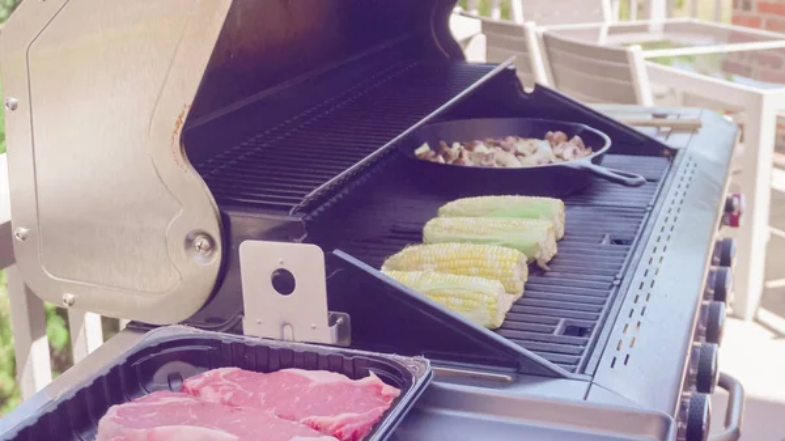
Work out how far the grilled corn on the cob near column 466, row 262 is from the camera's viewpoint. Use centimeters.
179.6 centimeters, roughly.
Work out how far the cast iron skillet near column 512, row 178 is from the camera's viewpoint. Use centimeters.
205.1 centimeters, roughly.
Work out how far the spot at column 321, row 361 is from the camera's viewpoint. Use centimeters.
153.2 centimeters, roughly.
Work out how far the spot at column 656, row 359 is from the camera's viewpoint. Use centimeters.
156.2 centimeters, roughly.
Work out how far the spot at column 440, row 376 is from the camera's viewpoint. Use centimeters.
153.9 centimeters, roughly.
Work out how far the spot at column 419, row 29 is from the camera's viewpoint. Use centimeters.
235.9 centimeters, roughly.
